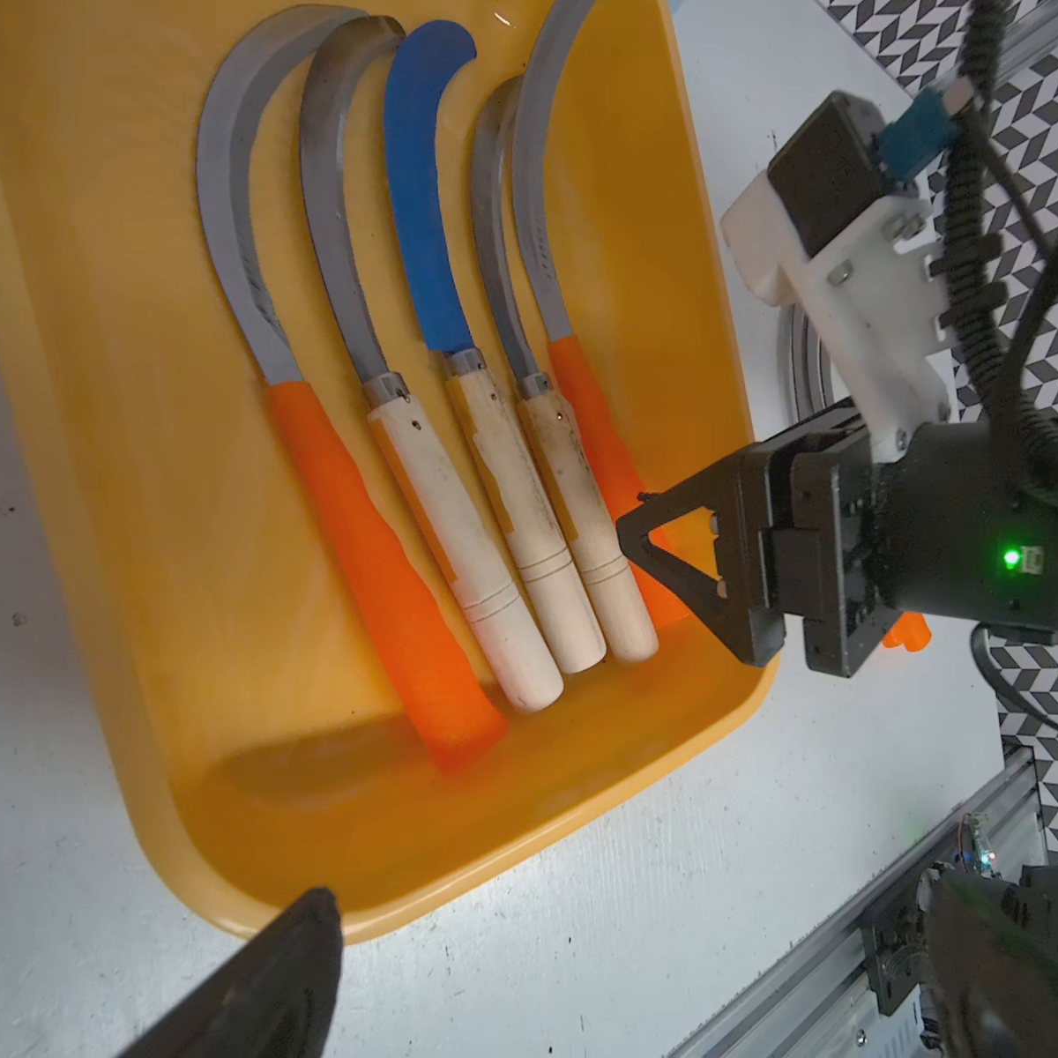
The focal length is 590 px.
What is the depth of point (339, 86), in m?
0.23
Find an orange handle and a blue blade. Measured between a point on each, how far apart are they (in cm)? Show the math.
Orange handle: pixel (458, 721), depth ≈ 22.6 cm
Blue blade: pixel (440, 49), depth ≈ 26.0 cm
Offset in the image plane ≈ 26.8 cm
Depth offset = 26.0 - 22.6 = 3.4 cm
Total distance = √(offset in the image plane² + depth offset²) = √(26.8² + 3.4²) = 27.0 cm
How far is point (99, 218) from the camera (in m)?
0.19
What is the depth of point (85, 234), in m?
0.18
